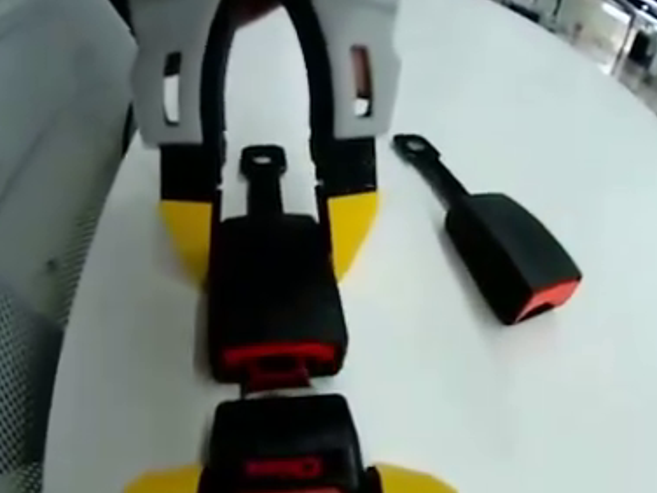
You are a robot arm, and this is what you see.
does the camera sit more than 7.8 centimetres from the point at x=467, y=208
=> Yep.
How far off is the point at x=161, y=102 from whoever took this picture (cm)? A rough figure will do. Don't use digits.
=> Eleven centimetres.
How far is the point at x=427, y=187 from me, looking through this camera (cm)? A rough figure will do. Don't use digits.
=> Twenty-three centimetres.
